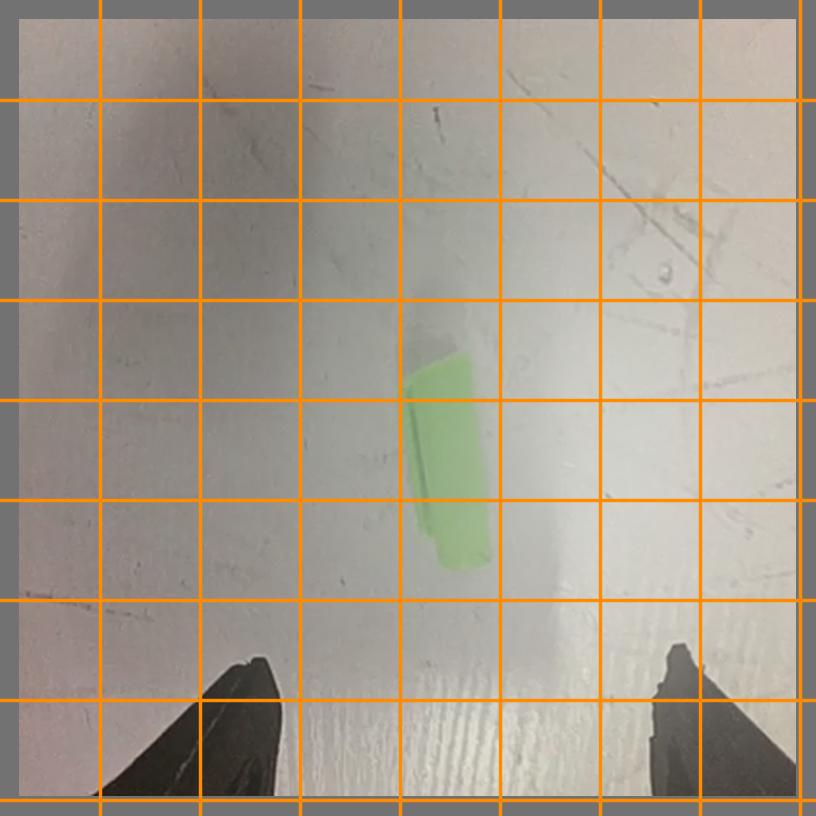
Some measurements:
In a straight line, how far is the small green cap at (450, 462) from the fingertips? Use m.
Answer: It's 0.050 m.
